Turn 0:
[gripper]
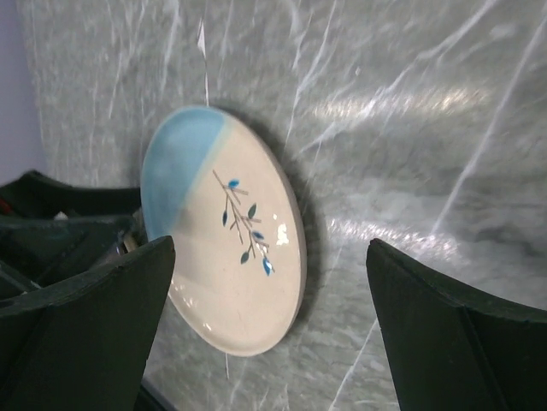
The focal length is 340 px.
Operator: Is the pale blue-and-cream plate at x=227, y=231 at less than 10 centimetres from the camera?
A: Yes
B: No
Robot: B: No
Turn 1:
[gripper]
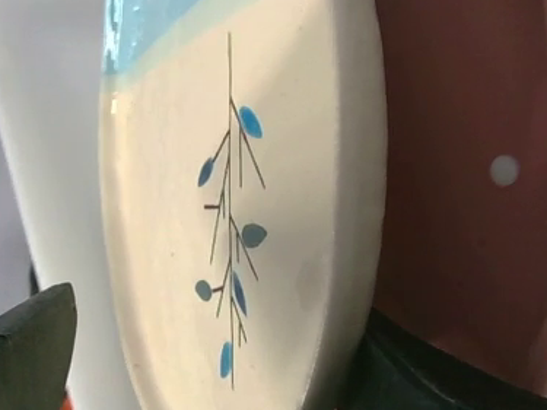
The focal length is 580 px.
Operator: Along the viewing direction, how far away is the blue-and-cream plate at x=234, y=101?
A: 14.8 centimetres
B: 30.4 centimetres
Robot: A: 14.8 centimetres
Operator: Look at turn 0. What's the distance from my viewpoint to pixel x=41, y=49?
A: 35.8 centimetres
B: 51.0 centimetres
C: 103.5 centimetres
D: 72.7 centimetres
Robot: B: 51.0 centimetres
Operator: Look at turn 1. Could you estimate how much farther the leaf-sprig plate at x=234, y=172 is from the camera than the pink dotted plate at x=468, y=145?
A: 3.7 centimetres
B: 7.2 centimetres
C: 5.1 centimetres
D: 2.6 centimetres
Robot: D: 2.6 centimetres
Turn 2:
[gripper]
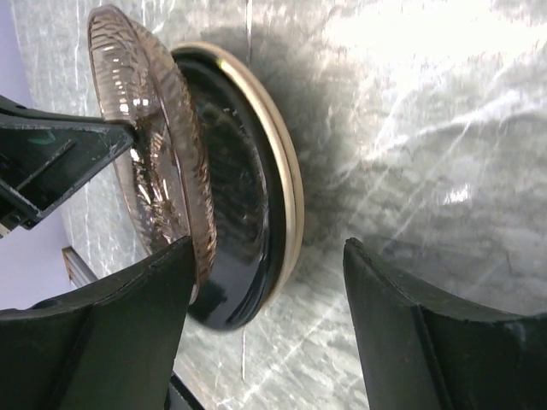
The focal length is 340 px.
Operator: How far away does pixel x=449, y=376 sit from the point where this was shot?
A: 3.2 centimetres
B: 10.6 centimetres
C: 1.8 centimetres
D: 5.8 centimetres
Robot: D: 5.8 centimetres
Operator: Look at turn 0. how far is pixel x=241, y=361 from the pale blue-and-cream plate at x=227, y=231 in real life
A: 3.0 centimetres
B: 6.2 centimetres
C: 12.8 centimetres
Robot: C: 12.8 centimetres
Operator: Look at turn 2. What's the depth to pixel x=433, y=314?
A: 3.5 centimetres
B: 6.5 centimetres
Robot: B: 6.5 centimetres
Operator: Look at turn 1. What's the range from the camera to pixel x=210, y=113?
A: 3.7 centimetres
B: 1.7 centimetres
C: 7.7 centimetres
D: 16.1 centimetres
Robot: D: 16.1 centimetres
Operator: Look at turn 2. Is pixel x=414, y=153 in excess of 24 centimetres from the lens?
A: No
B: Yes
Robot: A: No
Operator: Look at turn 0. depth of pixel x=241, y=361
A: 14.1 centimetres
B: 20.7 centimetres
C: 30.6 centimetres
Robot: C: 30.6 centimetres
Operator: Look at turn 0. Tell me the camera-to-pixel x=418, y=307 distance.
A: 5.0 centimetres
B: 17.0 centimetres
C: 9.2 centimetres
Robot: C: 9.2 centimetres
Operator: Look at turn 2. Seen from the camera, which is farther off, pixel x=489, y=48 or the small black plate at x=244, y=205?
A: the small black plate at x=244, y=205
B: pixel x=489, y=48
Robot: A: the small black plate at x=244, y=205
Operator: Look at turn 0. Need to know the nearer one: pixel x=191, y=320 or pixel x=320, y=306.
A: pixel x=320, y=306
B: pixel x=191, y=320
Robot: A: pixel x=320, y=306
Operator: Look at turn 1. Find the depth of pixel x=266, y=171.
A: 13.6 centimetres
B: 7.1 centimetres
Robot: A: 13.6 centimetres
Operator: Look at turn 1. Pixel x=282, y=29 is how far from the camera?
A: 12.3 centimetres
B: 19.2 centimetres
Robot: A: 12.3 centimetres
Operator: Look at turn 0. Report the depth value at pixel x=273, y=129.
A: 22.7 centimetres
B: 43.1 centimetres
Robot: A: 22.7 centimetres
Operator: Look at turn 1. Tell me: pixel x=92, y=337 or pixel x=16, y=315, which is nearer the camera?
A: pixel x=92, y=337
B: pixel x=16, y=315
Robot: B: pixel x=16, y=315
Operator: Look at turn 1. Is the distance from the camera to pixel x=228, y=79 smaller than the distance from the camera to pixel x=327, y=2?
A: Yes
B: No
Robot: B: No
